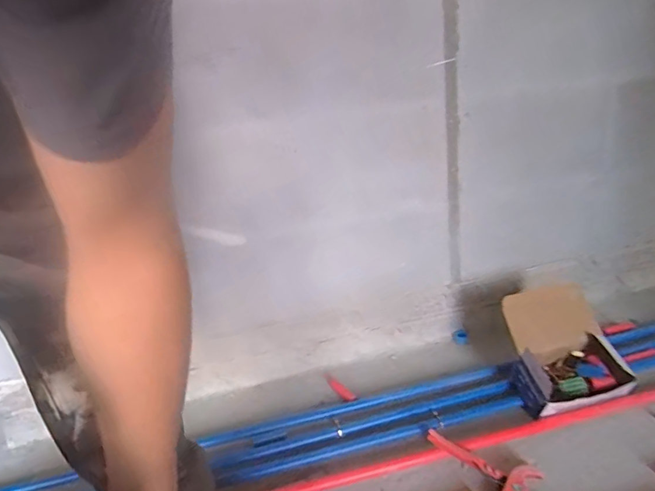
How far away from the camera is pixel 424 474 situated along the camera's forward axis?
72.9 cm

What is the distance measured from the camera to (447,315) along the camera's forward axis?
1.052 m

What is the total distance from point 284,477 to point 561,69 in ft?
3.440

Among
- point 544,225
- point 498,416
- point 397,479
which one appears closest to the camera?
point 397,479

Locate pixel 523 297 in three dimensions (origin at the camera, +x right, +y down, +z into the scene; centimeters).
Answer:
(42.0, 11.1, 93.1)

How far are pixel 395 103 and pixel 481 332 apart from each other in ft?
1.895

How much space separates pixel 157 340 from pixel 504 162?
1.163m

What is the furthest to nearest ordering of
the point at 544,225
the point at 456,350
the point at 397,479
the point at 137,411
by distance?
the point at 544,225, the point at 456,350, the point at 397,479, the point at 137,411

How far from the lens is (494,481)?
686mm

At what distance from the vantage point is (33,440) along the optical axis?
2.977 ft

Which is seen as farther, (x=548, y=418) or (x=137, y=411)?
(x=548, y=418)

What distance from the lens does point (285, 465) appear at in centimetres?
78.3

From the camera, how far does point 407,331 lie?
1042 millimetres

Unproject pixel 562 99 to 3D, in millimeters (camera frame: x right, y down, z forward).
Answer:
(564, -350, 1040)

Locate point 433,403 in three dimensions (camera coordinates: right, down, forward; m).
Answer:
(0.209, 0.311, 0.858)

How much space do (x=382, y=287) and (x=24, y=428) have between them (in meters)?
0.796

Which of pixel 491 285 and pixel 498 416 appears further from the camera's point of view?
pixel 491 285

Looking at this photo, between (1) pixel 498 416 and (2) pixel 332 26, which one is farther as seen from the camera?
(2) pixel 332 26

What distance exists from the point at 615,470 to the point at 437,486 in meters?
0.284

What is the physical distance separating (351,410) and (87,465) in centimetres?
51.5

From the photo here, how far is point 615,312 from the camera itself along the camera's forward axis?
1.090 m

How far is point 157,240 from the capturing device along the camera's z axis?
32.5 centimetres

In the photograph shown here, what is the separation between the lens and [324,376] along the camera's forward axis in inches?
39.66
